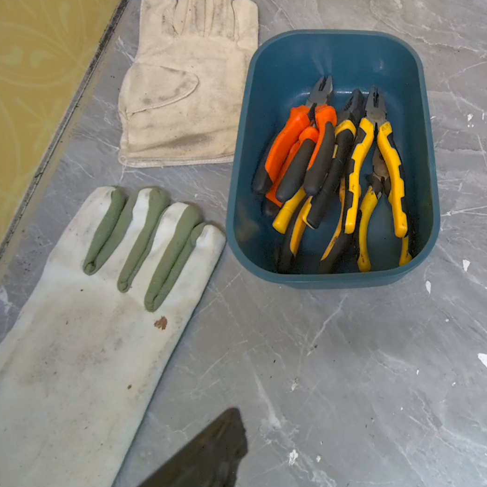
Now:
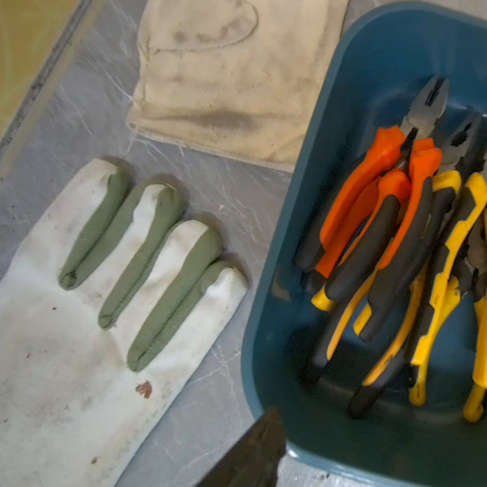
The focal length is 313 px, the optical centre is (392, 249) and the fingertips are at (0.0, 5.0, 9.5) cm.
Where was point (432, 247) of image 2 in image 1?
[344, 164]
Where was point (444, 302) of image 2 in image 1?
[365, 200]
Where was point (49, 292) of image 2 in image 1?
[75, 281]
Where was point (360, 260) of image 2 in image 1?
[294, 171]
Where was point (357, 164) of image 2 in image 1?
[281, 129]
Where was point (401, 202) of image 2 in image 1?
[314, 141]
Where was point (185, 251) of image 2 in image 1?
[175, 221]
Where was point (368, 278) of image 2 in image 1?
[304, 182]
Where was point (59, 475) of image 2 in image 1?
[102, 408]
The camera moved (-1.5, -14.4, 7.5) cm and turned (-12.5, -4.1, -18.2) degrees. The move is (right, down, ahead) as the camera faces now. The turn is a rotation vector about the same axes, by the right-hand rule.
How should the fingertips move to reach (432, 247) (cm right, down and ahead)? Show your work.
Match in image 1: (344, 164)
Lens distortion: small
Without the rotation = (344, 164) rotated by (12.5, 4.1, 18.2) degrees = (406, 78)
Disparity in y = 78 - 247 = -169 px
Pixels from centre = 78 - 249 = -171 px
Depth = (focal length * move down - pixels from centre * move ahead) / disparity = (313 * (-14.4) - (-171) * 7.5) / (-169) = (-4507.2 - (-1282.5)) / (-169) = -3224.7 / (-169) = 19.1 cm
Right of the camera = (x - centre x) * depth / focal length = (432 - 392) * 19.1 / 313 = 2.4 cm
Down from the camera = (y - centre y) * depth / focal length = (247 - 249) * 19.1 / 313 = -0.1 cm
Offset = (right, down, depth) - fingertips = (2.4, -0.1, 19.1) - (0.0, 5.0, 9.5) = (2.4, -5.1, 9.6) cm
If I closed now, would that point be between the fingertips? no
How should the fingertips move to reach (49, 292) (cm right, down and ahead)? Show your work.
Match in image 1: (75, 281)
Lens distortion: small
Without the rotation = (75, 281) rotated by (12.5, 4.1, 18.2) degrees = (123, 119)
Disparity in y = 119 - 292 = -173 px
Pixels from centre = 119 - 249 = -130 px
Depth = (focal length * move down - pixels from centre * move ahead) / disparity = (313 * (-14.4) - (-130) * 7.5) / (-173) = (-4507.2 - (-975)) / (-173) = -3532.2 / (-173) = 20.4 cm
Right of the camera ~ -22.5 cm
Down from the camera ~ 2.7 cm
Offset = (right, down, depth) - fingertips = (-22.5, 2.7, 20.4) - (0.0, 5.0, 9.5) = (-22.5, -2.3, 10.9) cm
If I closed now, would that point be between the fingertips? no
